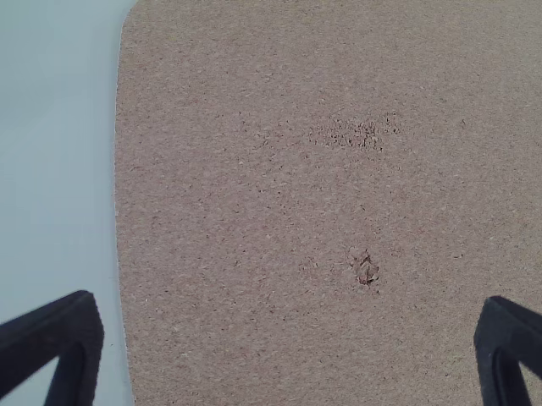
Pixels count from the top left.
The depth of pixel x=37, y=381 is 8 inches.
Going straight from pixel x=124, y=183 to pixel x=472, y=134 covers 8 inches.
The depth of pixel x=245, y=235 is 9 inches.
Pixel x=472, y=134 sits 10 inches from the camera.
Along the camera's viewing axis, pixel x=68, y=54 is 9 inches out.
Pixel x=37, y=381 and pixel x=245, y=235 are 6 inches apart.
